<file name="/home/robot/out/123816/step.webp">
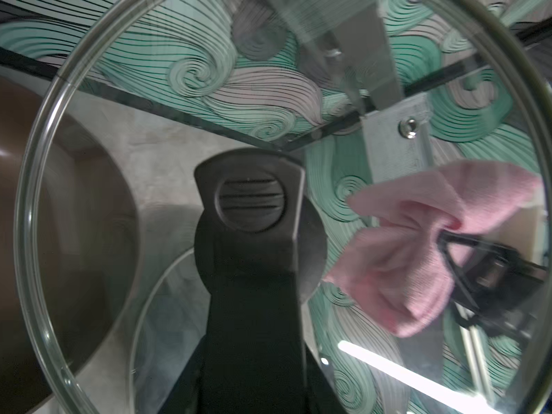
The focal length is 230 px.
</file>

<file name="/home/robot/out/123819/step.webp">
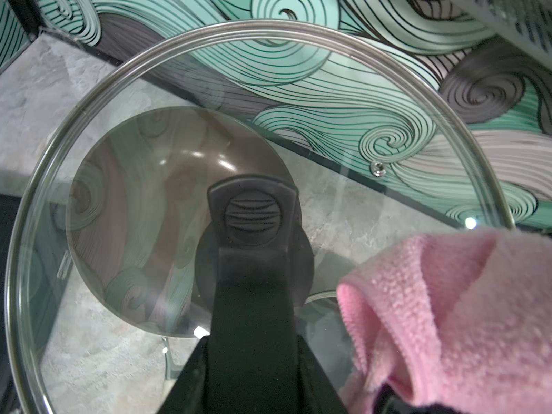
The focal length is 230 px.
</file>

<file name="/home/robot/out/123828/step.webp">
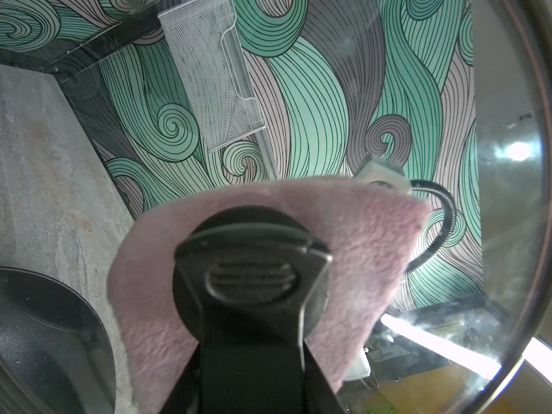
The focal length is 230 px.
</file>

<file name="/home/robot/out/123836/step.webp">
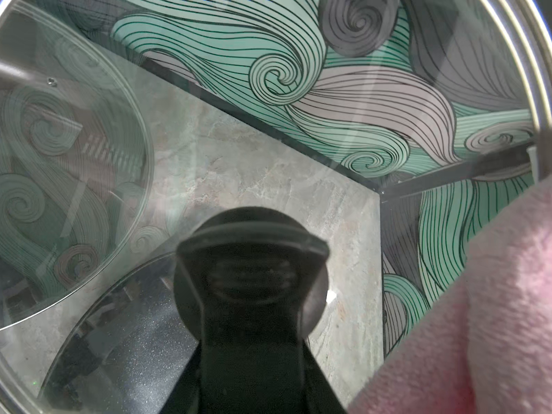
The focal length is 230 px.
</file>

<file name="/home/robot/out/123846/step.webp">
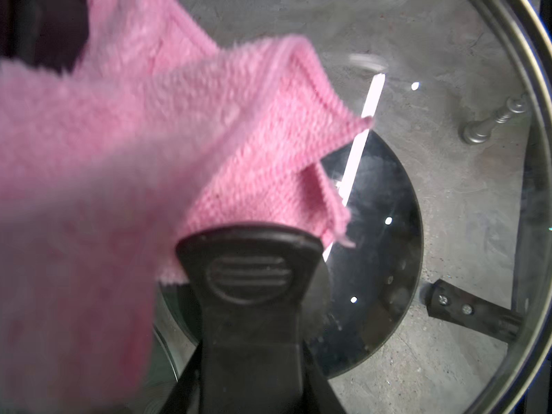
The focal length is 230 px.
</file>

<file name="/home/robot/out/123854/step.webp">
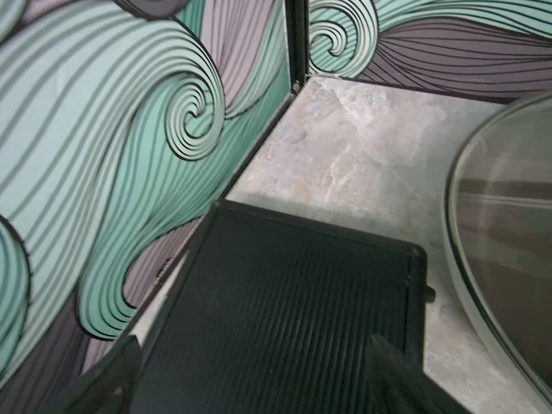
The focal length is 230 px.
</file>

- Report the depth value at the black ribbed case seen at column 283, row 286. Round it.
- 21 centimetres
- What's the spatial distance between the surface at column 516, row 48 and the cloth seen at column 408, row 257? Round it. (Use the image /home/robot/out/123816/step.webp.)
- 18 centimetres
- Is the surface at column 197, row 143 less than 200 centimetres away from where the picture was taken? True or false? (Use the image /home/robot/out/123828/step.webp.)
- true
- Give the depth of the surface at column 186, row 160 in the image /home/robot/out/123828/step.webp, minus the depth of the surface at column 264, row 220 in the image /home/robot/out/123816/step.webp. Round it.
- 58 centimetres
